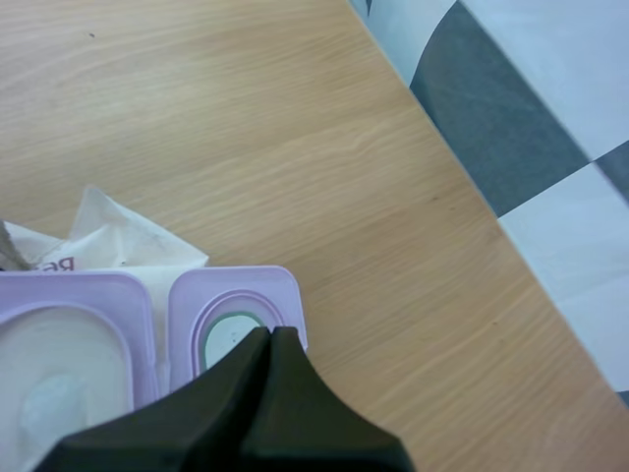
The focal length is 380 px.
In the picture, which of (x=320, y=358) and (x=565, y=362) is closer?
(x=320, y=358)

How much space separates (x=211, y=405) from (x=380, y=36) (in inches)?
14.96

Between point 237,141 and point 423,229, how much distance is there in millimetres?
154

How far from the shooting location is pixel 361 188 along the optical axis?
0.292 metres

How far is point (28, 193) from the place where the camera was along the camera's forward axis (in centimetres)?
22.7

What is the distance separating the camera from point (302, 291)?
0.249m

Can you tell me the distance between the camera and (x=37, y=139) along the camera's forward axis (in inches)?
9.44

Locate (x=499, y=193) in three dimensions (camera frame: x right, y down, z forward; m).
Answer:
(0.150, -0.038, 0.312)

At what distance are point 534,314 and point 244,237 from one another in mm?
227

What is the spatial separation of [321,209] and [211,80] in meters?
0.133

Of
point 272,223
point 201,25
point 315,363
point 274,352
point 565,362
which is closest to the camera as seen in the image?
point 274,352

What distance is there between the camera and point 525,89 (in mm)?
276

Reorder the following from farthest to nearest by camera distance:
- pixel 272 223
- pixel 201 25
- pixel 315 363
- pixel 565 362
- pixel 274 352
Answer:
1. pixel 201 25
2. pixel 565 362
3. pixel 272 223
4. pixel 315 363
5. pixel 274 352

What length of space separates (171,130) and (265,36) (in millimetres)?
126

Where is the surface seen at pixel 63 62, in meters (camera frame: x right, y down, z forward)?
(-0.177, -0.124, 0.264)

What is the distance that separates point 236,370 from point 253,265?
164 mm

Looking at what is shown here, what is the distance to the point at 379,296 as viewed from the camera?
26.2 cm

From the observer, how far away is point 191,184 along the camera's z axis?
256 millimetres

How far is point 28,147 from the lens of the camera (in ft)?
0.776

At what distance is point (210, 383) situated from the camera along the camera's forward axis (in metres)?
0.078

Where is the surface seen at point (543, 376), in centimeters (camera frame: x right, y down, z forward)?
(16.5, 9.9, 27.3)

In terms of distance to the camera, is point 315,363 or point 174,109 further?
point 174,109

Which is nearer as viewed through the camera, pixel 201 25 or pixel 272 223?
pixel 272 223
